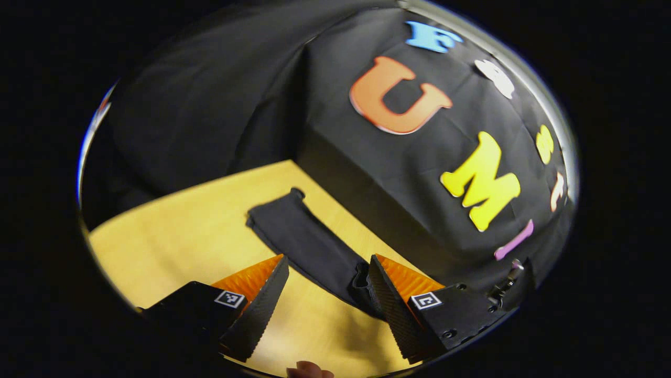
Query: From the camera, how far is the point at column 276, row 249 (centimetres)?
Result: Approx. 26.9 cm.
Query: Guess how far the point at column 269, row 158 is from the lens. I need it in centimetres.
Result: Approx. 61.7 cm.
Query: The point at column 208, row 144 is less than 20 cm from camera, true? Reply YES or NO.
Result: NO.
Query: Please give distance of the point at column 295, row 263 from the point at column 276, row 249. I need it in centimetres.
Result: Approx. 4.5 cm.
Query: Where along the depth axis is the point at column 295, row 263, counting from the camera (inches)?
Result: Approx. 10.7 in.
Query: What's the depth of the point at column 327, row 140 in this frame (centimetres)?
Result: Approx. 51.2 cm.
